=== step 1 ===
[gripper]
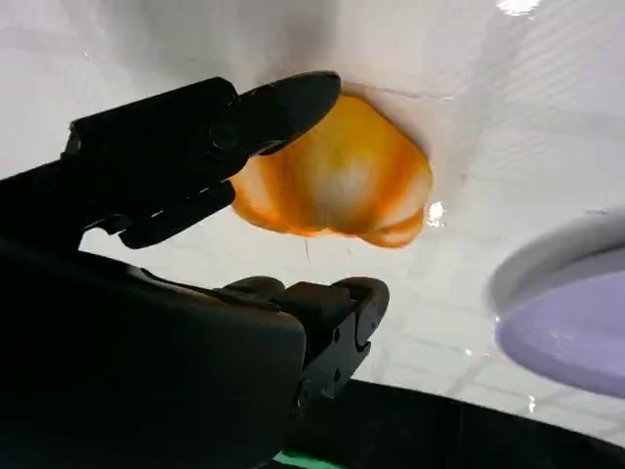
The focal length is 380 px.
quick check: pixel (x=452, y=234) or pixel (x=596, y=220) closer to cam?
pixel (x=596, y=220)
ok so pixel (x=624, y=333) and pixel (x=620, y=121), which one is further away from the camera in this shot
pixel (x=624, y=333)
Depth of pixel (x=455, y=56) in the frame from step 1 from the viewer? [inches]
6.7 in
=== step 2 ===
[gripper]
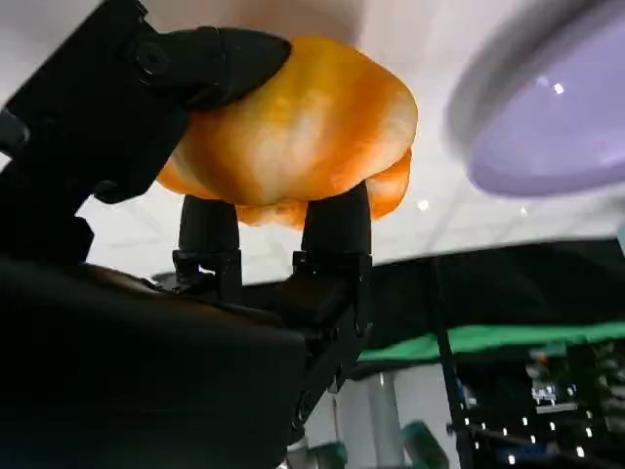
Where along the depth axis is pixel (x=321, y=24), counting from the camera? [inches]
6.6 in
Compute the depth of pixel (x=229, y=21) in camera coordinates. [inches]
6.5 in
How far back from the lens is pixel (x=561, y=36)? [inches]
6.9 in
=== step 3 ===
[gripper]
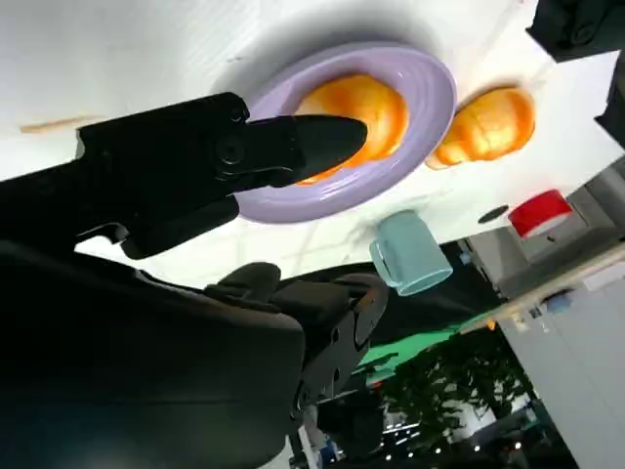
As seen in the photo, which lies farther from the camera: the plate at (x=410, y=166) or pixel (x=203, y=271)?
pixel (x=203, y=271)
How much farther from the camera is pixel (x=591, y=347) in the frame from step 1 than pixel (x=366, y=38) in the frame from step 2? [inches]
5.0 in
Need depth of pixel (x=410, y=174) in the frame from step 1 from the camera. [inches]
7.3 in
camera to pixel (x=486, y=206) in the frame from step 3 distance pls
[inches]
24.0 in
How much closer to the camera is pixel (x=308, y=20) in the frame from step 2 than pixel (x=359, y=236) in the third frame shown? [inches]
14.8 in
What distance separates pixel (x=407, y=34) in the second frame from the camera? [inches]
6.9 in
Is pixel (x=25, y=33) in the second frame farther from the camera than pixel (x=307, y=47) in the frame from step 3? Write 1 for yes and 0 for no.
0
